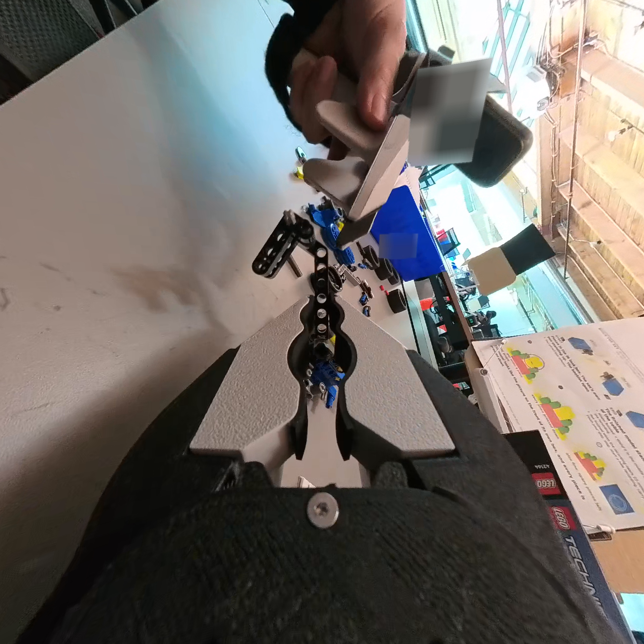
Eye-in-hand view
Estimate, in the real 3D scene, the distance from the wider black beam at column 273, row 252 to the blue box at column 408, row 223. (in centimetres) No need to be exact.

Around 49 cm

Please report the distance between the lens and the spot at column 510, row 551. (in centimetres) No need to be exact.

Around 4 cm

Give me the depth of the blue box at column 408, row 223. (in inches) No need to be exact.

Around 22 in

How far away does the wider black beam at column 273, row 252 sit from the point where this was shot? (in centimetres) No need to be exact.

Around 13 cm

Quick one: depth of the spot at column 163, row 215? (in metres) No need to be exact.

Around 0.15 m

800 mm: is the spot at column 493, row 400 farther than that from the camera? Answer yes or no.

No

